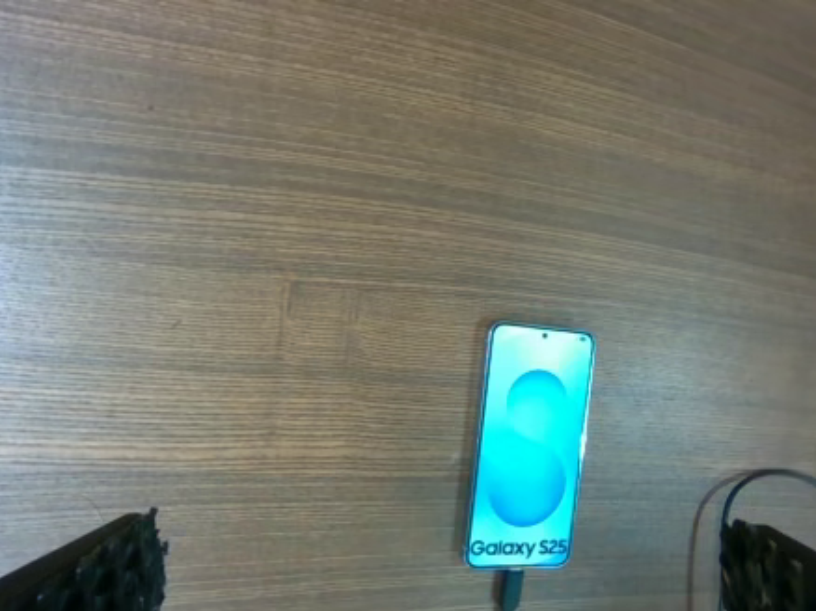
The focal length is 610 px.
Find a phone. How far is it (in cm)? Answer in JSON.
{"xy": [539, 366], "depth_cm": 36.4}
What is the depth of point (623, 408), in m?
0.395
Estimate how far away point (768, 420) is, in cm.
44.0
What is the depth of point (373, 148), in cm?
33.2
